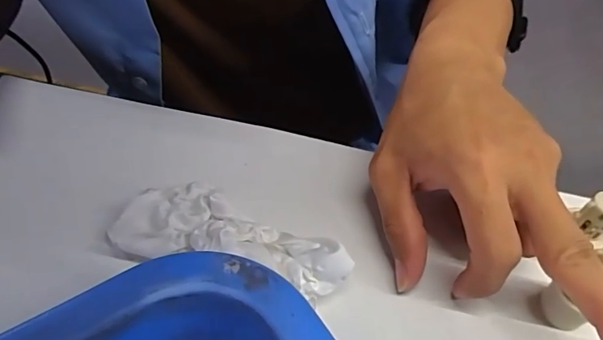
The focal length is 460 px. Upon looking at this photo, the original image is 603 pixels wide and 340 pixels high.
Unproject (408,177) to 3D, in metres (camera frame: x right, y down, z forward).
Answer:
(0.051, 0.004, 0.220)

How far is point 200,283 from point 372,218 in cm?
11.1

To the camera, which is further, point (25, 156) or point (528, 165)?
point (25, 156)

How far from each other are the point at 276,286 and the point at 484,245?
0.280ft

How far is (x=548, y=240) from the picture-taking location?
181 millimetres

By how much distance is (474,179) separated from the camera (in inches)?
7.47

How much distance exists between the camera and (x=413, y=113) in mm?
226

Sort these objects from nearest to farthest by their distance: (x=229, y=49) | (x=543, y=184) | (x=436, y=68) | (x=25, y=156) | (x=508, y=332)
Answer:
(x=543, y=184) < (x=508, y=332) < (x=436, y=68) < (x=25, y=156) < (x=229, y=49)

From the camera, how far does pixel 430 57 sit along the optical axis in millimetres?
245

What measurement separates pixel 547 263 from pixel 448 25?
0.459ft

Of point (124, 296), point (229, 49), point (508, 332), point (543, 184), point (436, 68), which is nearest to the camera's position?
point (124, 296)

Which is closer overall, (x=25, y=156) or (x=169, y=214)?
(x=169, y=214)

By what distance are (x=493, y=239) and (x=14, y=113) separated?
0.934 feet

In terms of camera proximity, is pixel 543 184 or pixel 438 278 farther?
pixel 438 278

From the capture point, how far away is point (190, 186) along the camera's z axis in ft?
0.768

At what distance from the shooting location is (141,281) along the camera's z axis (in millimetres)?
169

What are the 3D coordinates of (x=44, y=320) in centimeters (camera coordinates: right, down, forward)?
(-8.8, 5.2, 15.8)

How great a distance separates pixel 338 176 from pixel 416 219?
0.199ft

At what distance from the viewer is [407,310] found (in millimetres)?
217

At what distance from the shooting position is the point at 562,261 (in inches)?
6.93

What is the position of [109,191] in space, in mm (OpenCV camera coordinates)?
(-127, 14, 305)

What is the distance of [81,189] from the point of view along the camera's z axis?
299 mm

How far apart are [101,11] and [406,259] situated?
9.27 inches
